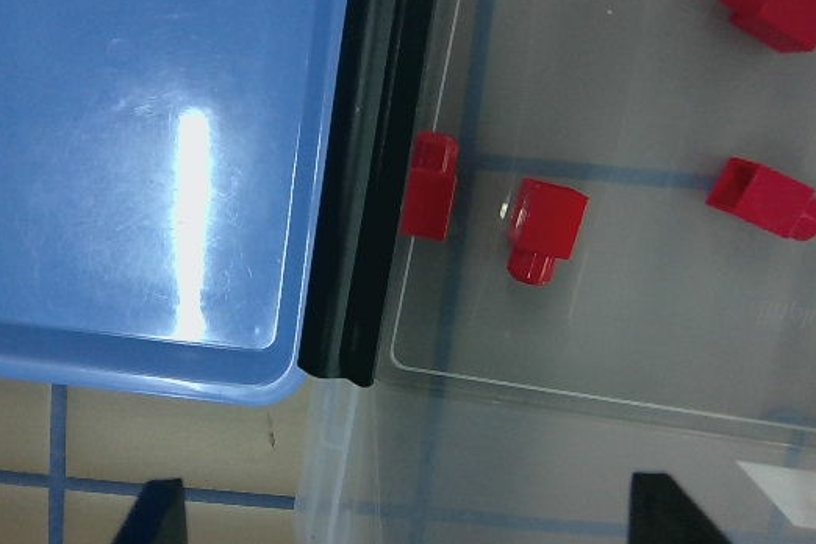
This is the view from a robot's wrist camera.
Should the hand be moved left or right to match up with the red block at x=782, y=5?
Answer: Pretty sure it's right.
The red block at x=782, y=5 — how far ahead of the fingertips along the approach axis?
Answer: The red block at x=782, y=5: 23.6 cm.
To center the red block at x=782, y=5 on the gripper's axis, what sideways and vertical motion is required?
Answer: You'd move 21.7 cm to the right and 15.2 cm up.
